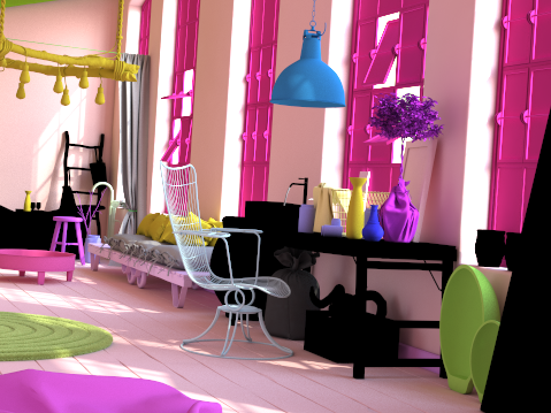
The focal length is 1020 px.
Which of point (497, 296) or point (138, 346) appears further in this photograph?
point (138, 346)

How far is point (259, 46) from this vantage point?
33.5 ft

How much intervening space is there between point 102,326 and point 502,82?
3.35 m

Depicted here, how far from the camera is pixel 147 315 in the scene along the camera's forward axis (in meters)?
8.29

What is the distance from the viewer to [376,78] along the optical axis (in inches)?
305

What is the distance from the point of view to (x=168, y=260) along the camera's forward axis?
9.39 metres

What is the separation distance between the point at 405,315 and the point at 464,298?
90 centimetres

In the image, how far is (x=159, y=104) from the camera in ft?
41.9

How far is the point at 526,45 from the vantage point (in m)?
6.21

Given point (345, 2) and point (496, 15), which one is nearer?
point (496, 15)

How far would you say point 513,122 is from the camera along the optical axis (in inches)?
248

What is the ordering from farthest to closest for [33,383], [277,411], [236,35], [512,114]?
[236,35] → [512,114] → [277,411] → [33,383]

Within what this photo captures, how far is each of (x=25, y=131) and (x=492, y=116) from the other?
9.32 m

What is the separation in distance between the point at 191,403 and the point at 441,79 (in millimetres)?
3939

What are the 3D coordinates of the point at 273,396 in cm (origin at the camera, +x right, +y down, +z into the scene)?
(-1, 100, 540)

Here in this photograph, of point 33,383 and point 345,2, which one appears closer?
point 33,383

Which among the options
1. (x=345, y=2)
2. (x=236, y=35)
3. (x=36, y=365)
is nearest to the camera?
(x=36, y=365)

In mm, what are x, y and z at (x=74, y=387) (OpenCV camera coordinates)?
(-611, 548, 3074)

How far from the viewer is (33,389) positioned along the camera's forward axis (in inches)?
117

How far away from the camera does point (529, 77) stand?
615 centimetres

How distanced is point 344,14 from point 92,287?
386 cm

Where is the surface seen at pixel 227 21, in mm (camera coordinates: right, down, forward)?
(-501, -1913, 10503)

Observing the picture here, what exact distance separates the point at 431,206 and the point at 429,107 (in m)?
0.70
